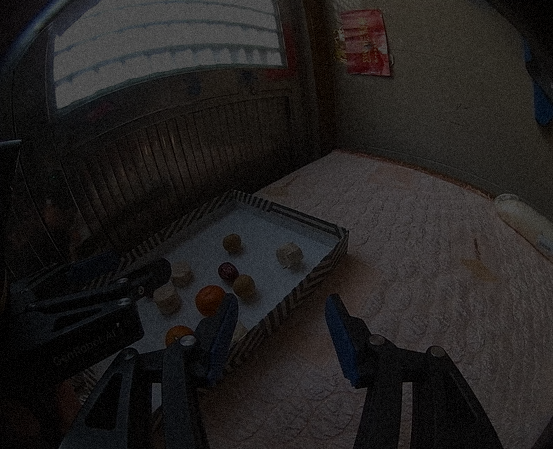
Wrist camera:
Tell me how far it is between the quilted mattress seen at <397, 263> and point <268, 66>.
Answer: Around 58.5 cm.
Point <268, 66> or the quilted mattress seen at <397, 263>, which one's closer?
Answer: The quilted mattress seen at <397, 263>.
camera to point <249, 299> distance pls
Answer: Around 22.2 cm.
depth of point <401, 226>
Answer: Around 28.8 cm.
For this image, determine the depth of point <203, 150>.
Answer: Around 41.9 cm.
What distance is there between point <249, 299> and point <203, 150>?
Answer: Around 36.0 cm.
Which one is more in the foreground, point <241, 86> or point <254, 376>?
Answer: Point <254, 376>.
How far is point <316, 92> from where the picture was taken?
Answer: Around 59.1 cm.
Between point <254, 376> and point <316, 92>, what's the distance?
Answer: Around 79.0 cm.
